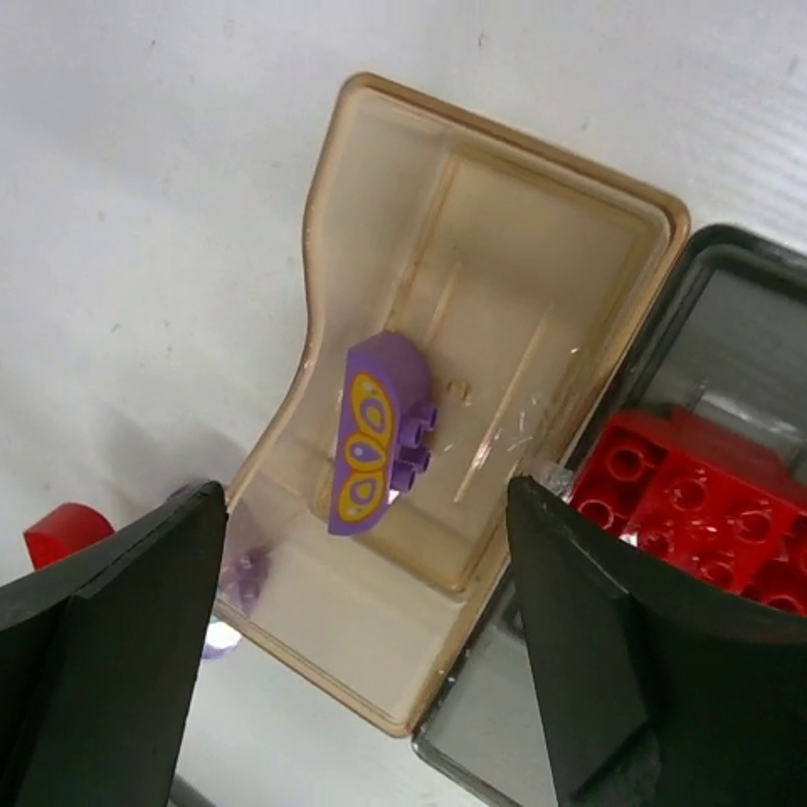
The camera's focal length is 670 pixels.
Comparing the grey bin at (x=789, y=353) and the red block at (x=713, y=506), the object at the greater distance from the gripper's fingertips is the grey bin.
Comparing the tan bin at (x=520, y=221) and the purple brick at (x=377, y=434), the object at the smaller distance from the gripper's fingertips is the purple brick.
